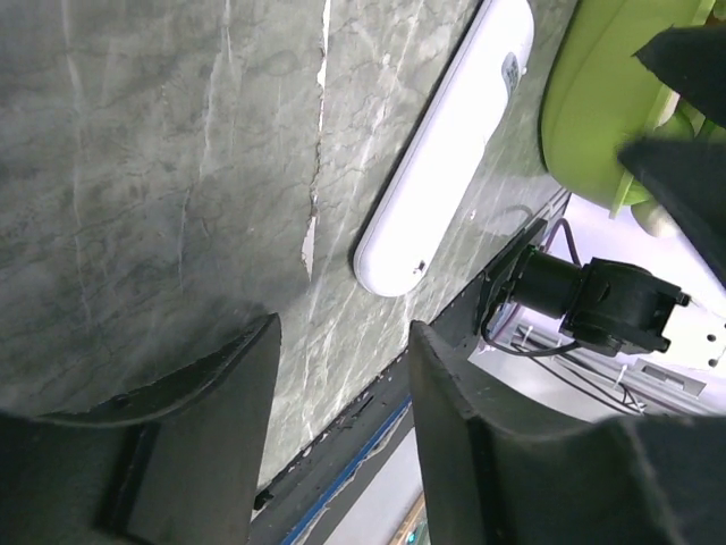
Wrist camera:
### From this vantage point, how far off is the remote located at (448, 148)?
(a) 0.272 meters
(b) 0.178 meters
(b)

### What's nearer the camera in this picture, the surface at (555, 380) or the surface at (303, 417)?
(a) the surface at (303, 417)
(b) the surface at (555, 380)
(a)

### In three-dimensional space, how far apart are the surface at (123, 338) and the remote located at (448, 148)?
(a) 0.135 meters
(b) 0.284 meters
(a)

### From this vantage point, how far off is the surface at (322, 420)?
(a) 0.323 meters
(b) 0.224 meters
(c) 0.467 meters
(b)

### camera to the surface at (123, 338) distance pls
(a) 0.062 meters
(b) 0.023 meters
(c) 0.038 meters
(d) 0.103 meters
(d)

### distance camera the surface at (213, 325)
(a) 0.081 meters
(b) 0.051 meters
(c) 0.128 meters
(c)

### How far off is the surface at (680, 174) from whoever took this picture?
(a) 0.207 meters
(b) 0.292 meters
(c) 0.147 meters
(d) 0.411 meters
(c)

